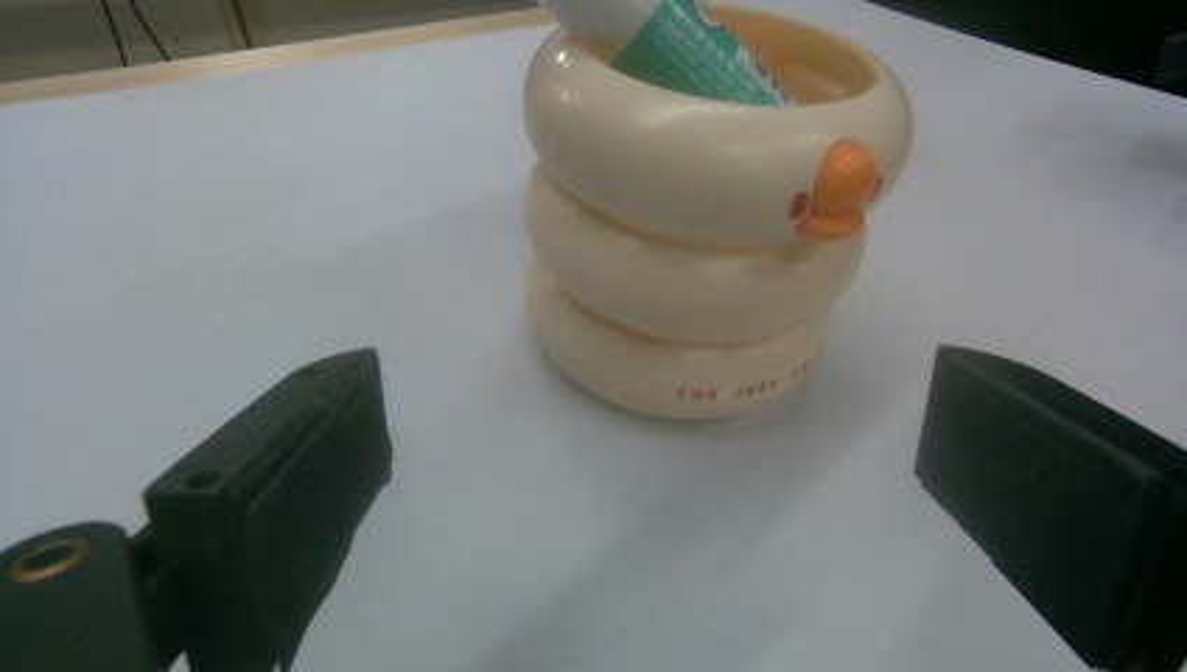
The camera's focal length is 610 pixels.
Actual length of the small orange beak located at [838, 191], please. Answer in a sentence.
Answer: Physically, the small orange beak located at [838, 191] is about 2.0 centimeters in length.
